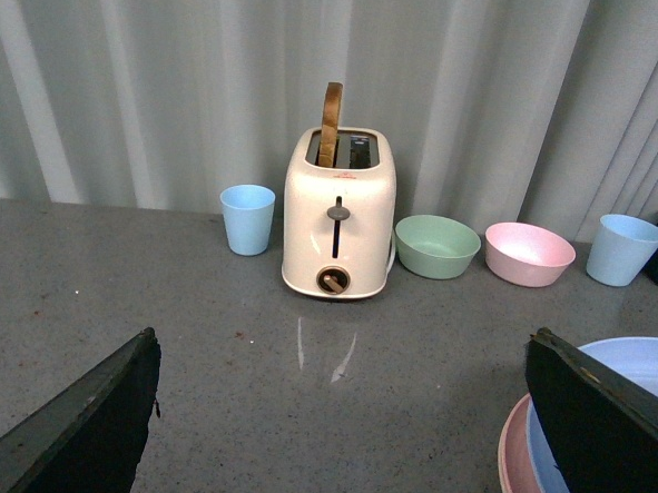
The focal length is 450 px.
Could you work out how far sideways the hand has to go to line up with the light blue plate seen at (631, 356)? 25.2 cm right, more or less.
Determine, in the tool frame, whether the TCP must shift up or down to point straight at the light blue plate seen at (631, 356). You'd move down.
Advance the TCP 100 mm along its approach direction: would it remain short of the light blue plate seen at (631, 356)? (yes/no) Yes.
